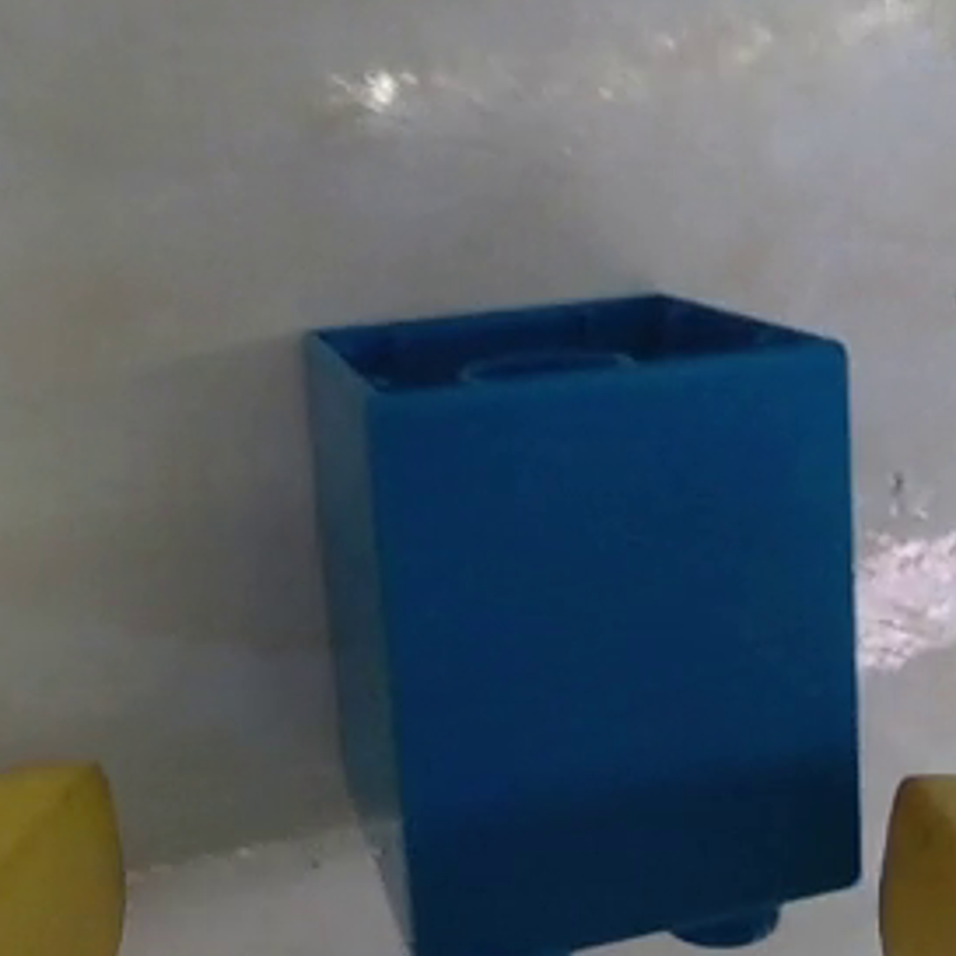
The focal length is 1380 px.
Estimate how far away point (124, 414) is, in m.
0.108
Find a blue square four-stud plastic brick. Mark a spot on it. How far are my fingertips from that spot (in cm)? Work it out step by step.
Where the fingertips would meet: pixel (503, 840), depth: about 9.4 cm
Blue square four-stud plastic brick: pixel (579, 499), depth: about 8.4 cm
Ahead = object depth - fingertip depth = 8.4 - 9.4 = -1.0 cm
Right of the fingertips: about 0.5 cm
Down from the fingertips: about -2.4 cm
Distance = sqrt(ahead^2 + right^2 + down^2) = sqrt((-1.0)^2 + 0.5^2 + (-2.4)^2) = 2.6 cm
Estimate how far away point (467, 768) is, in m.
0.084
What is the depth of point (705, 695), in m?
0.088
